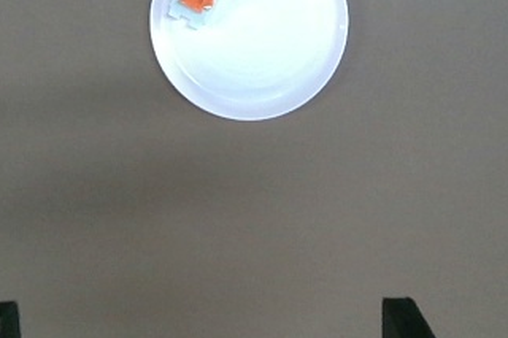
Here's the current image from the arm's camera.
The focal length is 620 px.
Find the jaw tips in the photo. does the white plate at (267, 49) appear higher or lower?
The white plate at (267, 49) is higher in the photo.
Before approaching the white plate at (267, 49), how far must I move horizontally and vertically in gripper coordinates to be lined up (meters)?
The gripper should go 0.039 meters to the right and 0.047 meters up.
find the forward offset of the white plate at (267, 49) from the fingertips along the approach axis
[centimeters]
Something like 43.4 centimeters.
